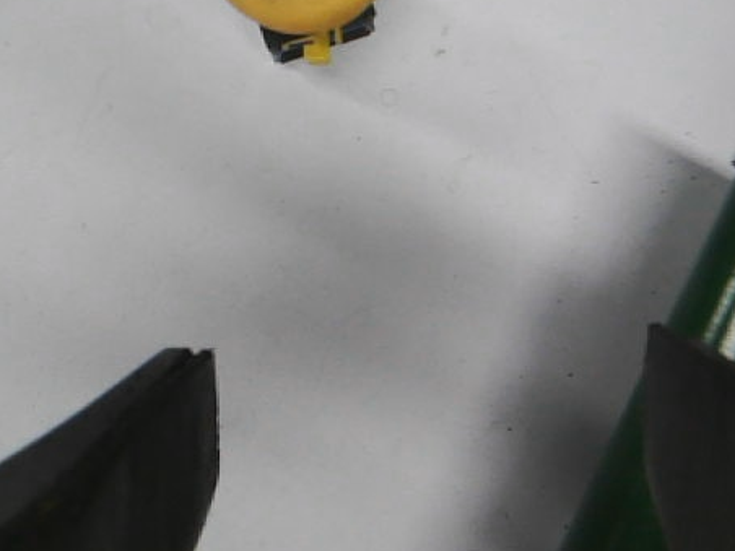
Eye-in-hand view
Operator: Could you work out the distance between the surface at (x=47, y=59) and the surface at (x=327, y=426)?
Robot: 13.2 centimetres.
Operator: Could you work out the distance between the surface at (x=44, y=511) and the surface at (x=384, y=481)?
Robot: 18.4 centimetres.
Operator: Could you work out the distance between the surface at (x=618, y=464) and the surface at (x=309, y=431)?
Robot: 9.7 centimetres.
